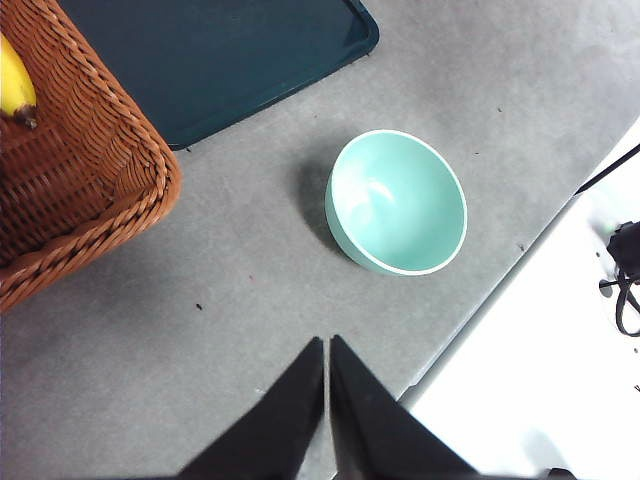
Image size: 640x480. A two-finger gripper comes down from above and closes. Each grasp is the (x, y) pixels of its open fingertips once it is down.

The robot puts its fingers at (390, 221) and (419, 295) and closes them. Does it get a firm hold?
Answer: Yes

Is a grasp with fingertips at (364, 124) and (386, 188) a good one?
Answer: Yes

